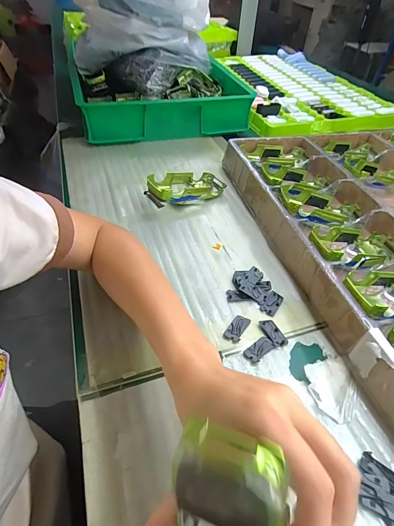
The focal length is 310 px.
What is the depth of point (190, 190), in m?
0.486
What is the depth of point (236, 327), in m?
0.339
